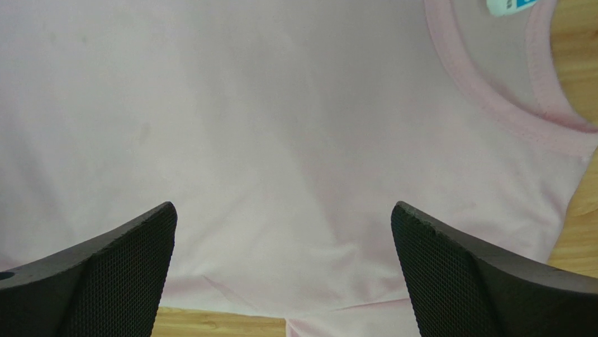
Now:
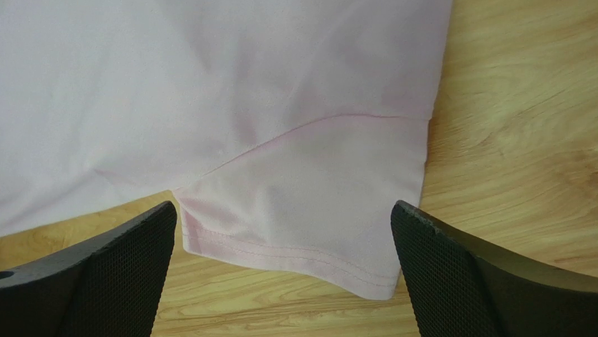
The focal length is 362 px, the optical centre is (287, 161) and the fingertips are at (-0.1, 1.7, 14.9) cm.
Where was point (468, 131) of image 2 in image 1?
[576, 203]
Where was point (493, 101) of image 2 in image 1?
out of view
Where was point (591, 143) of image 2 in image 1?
out of view
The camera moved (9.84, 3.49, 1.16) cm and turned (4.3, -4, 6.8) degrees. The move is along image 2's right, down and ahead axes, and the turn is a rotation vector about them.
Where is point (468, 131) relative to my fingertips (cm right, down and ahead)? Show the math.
Same point in image 1: (576, 203)
Lens distortion: small
Without the rotation = (576, 203) rotated by (-4.3, 4, -6.8) degrees = (627, 196)
Shift in x = 627 - 468 = 159 px
Pixels from centre = 627 - 287 = 340 px
Depth = (focal length * move right - pixels from centre * move ahead) / shift = (362 * 9.84 - 340 * 1.16) / 159 = (3562.08 - 394.4) / 159 = 3167.68 / 159 = 19.9 cm
Right of the camera = (x - centre x) * depth / focal length = (468 - 287) * 19.9 / 362 = 9.9 cm
Down from the camera = (y - centre y) * depth / focal length = (131 - 161) * 19.9 / 362 = -1.6 cm
From the fingertips = (right, down, depth) - fingertips = (9.9, -1.6, 19.9) - (-0.1, 1.7, 14.9) = (10.0, -3.3, 5.0) cm
Between the fingers? no
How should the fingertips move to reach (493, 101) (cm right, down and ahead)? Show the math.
Same point in image 1: out of view, so can't triangulate
Estimated depth: about 18.3 cm
Right of the camera = (x - centre x) * depth / focal length = (493 - 287) * 18.3 / 362 = 10.4 cm
Down from the camera = (y - centre y) * depth / focal length = (101 - 161) * 18.3 / 362 = -3.0 cm
From the fingertips = (right, down, depth) - fingertips = (10.4, -3.0, 18.3) - (-0.1, 1.7, 14.9) = (10.5, -4.7, 3.4) cm
Between the fingers? no
